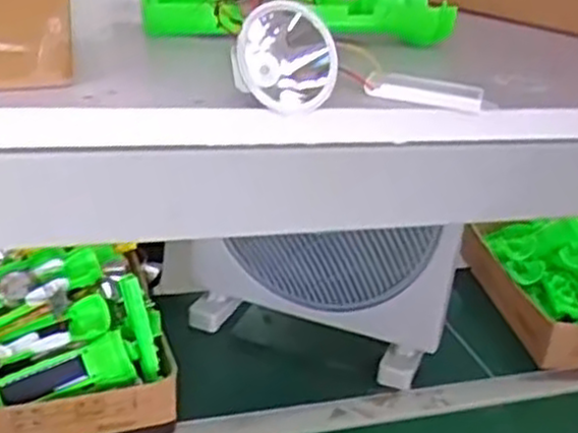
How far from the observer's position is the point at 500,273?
122.0cm

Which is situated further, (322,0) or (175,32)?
(322,0)

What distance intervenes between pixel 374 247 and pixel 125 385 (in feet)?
1.131

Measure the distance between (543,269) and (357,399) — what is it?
1.319ft

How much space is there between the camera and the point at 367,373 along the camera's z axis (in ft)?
3.455

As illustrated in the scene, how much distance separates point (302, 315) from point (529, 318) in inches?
12.97

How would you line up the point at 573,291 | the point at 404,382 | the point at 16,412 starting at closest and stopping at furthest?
the point at 16,412, the point at 404,382, the point at 573,291

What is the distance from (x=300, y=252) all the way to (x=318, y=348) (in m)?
0.147

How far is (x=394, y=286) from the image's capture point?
102.3 centimetres

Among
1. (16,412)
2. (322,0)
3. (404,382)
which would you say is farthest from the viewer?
(404,382)

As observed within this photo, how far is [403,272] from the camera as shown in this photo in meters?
1.008

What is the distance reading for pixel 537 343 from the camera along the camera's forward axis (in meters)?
1.124

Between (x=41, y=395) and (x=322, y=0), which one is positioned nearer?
(x=322, y=0)

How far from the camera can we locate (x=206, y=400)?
1122mm

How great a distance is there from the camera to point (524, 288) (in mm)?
1166

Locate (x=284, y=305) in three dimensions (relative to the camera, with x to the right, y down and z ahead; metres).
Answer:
(-0.006, 0.124, 1.108)

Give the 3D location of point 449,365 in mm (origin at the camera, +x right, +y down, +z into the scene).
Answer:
(231, 215, 1132)

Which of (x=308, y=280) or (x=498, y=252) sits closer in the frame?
(x=308, y=280)

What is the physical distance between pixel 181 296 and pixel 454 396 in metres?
0.401

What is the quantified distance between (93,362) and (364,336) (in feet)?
1.250

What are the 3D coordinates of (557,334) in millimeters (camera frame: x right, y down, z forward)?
(379, 168, 1101)

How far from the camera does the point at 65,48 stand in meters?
0.316

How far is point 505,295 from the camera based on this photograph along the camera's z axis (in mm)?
1196
